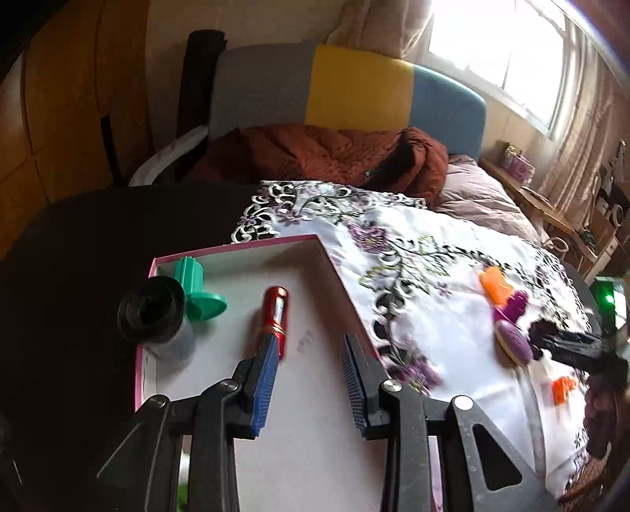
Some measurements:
**Say which is nearer to the lens: the spot at <156, 100> or the spot at <405, 311>.
a) the spot at <156, 100>
b) the spot at <405, 311>**
b) the spot at <405, 311>

**For the spot at <464, 112> and the spot at <119, 274>, which is farther from the camera?
a) the spot at <119, 274>
b) the spot at <464, 112>**
b) the spot at <464, 112>

**What is the depth value of the spot at <428, 236>?
a) 0.358 metres
b) 0.216 metres**
a) 0.358 metres

**Quick check: how far is the spot at <156, 100> from the spot at <428, 236>?
a) 2.328 metres
b) 1.408 metres**
b) 1.408 metres

**i need the depth for the spot at <322, 290>
a) 0.249 metres
b) 0.123 metres**
a) 0.249 metres

**what is distance between the spot at <322, 290> and the spot at <405, 311>
a) 0.150 metres
b) 0.093 metres**
b) 0.093 metres

**Compute the depth of the spot at <391, 297> in camera coordinates.
a) 0.261 metres
b) 0.434 metres**
a) 0.261 metres

